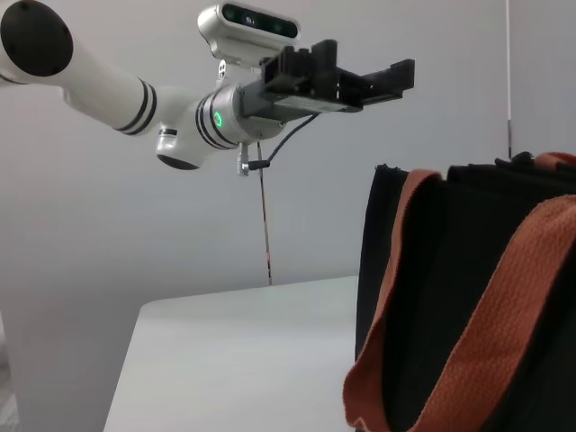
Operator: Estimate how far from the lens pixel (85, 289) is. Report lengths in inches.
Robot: 31.8in from the camera.
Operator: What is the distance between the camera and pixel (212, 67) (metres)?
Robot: 0.790m.
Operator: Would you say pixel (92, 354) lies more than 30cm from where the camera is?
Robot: Yes
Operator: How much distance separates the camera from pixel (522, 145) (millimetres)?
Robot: Depth: 843mm.
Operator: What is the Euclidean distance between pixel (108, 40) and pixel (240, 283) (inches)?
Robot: Looks like 15.7in.
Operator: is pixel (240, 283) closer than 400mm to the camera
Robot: No
